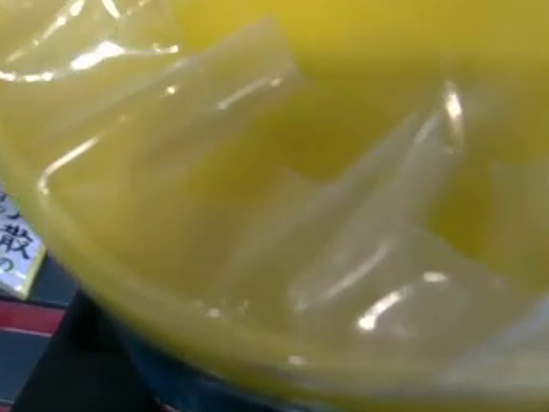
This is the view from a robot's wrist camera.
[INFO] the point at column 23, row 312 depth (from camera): 26 in
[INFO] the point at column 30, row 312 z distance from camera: 26 in
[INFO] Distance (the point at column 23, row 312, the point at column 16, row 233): 4 in
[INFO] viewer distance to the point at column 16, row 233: 26 in
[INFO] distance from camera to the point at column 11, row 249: 25 in
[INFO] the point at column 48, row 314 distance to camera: 26 in
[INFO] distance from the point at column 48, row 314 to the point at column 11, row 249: 3 in
